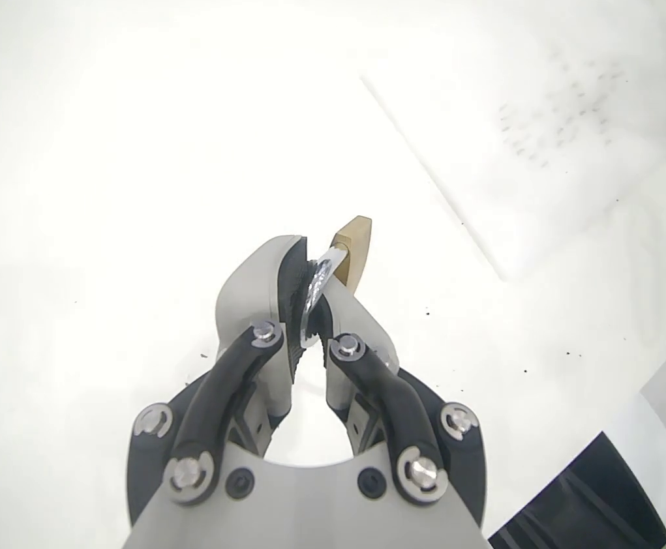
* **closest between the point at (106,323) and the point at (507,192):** The point at (106,323)
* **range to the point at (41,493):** 206 mm
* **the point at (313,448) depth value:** 234 mm
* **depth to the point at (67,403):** 209 mm
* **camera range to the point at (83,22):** 213 mm
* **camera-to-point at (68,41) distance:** 211 mm
